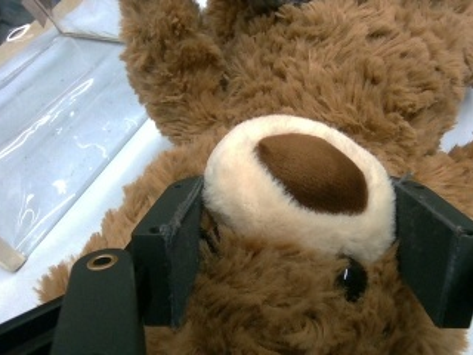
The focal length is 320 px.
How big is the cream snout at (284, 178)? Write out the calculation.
Actual size ≈ 6.1 cm
Edges: (207, 161), (393, 202)
Size in the image = √((393 − 207)² + (202 − 161)²) = 190 px
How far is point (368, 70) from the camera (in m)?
0.154
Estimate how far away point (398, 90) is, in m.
0.150
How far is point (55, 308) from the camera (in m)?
0.062
